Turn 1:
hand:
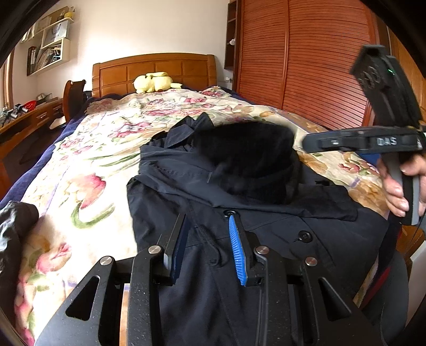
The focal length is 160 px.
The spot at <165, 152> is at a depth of thirty-nine centimetres.
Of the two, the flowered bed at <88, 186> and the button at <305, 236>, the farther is the flowered bed.
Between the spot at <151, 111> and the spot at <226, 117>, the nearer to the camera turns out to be the spot at <226, 117>.
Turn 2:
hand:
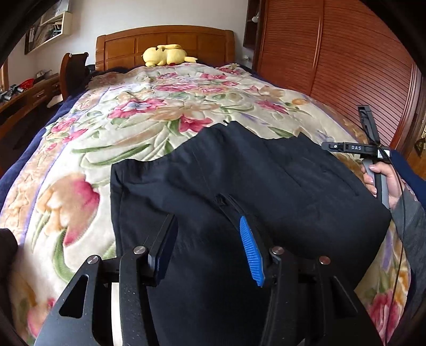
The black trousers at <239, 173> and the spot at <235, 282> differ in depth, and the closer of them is the spot at <235, 282>.
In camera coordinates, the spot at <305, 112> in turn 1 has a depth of eighty-seven centimetres.
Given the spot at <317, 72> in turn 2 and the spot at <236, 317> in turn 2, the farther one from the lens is the spot at <317, 72> in turn 2.
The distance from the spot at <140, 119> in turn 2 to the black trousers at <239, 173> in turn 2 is thirty-three centimetres.
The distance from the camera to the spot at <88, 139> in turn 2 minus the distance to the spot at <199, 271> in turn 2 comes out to twenty-one centimetres.
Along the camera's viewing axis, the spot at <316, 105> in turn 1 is seventy-eight centimetres out.
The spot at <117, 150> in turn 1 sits forty-six centimetres from the camera.
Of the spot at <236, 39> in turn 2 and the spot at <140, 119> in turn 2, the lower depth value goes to the spot at <140, 119> in turn 2.
